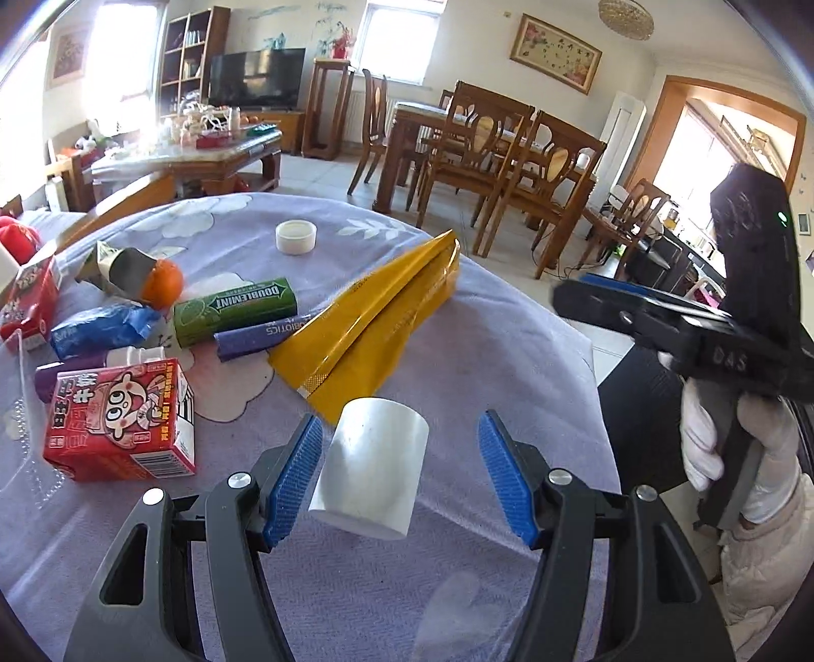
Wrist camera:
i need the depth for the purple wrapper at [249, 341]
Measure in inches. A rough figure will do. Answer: 6 inches.
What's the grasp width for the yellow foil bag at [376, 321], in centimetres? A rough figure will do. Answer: 5 centimetres.
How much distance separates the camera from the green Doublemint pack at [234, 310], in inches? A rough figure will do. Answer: 6 inches.
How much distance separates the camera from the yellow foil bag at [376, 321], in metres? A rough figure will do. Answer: 0.17 metres.
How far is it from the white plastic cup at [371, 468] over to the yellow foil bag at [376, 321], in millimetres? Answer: 88 millimetres.
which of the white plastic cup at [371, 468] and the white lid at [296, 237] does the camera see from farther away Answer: The white lid.
